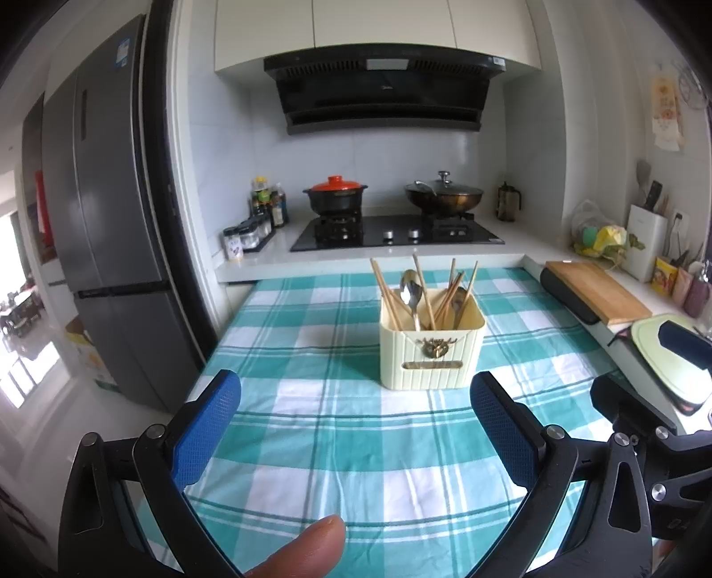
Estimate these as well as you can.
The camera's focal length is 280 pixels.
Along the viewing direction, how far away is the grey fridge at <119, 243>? Its depth is about 0.726 m.
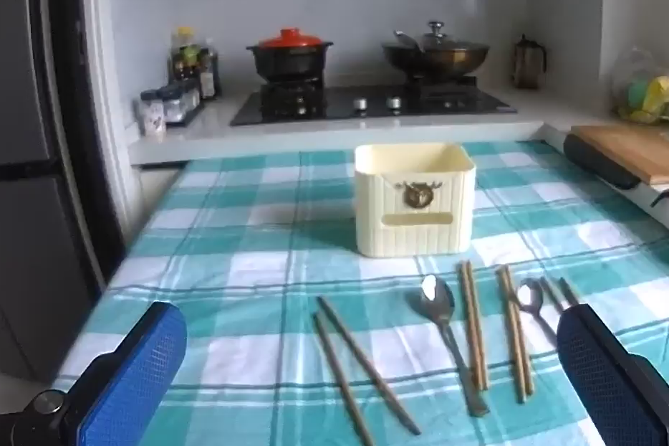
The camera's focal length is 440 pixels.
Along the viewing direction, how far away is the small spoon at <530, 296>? Its depth is about 0.490 m.
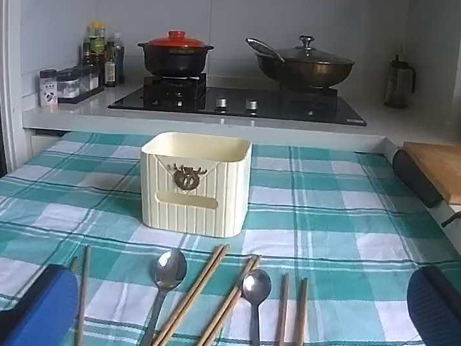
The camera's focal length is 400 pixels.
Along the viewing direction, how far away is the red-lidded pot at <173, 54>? Its depth is about 1.224 m.
